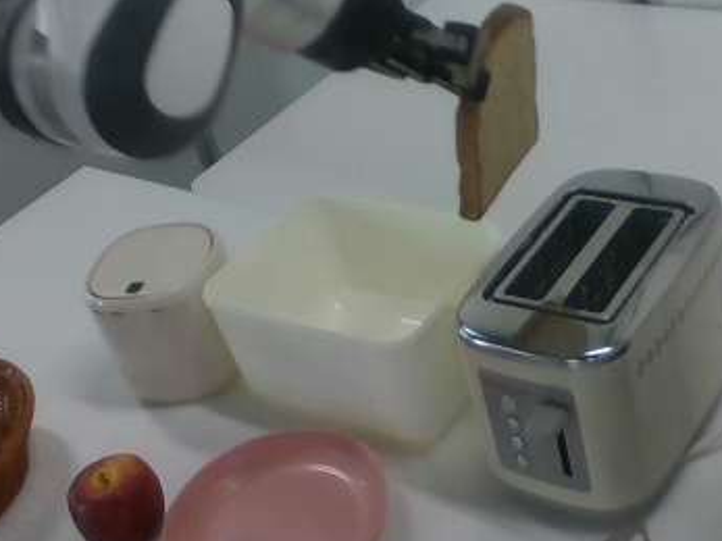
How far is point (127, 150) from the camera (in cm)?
65.4
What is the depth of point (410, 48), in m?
0.80
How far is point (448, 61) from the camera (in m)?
0.80
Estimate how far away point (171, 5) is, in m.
0.63
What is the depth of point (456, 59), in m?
0.79
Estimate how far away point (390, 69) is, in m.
0.84
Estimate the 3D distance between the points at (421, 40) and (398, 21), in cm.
2.3
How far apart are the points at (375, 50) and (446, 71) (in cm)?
8.3
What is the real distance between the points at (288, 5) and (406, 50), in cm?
11.3
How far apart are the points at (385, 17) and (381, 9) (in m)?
0.007
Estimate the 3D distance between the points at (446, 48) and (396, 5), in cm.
4.4
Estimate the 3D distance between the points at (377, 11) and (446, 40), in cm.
5.2
